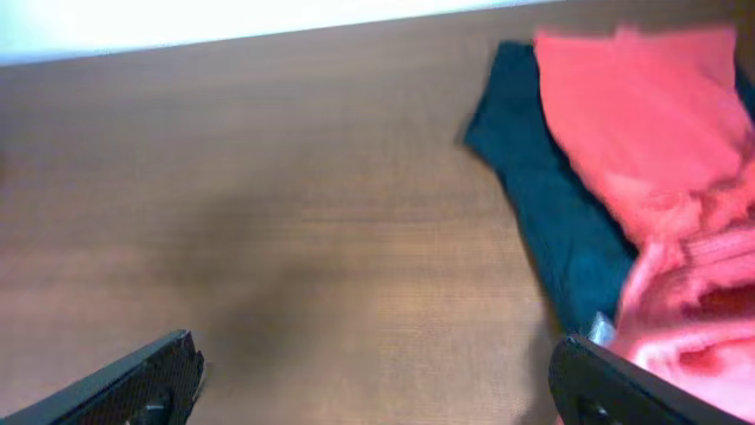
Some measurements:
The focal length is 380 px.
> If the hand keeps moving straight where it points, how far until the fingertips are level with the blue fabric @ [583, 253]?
Around 20.7 centimeters
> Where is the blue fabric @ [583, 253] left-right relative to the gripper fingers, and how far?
Right by 17.5 centimeters
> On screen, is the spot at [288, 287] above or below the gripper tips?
Above
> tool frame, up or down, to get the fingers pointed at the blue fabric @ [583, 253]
Down
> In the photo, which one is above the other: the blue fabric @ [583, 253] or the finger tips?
The blue fabric @ [583, 253]
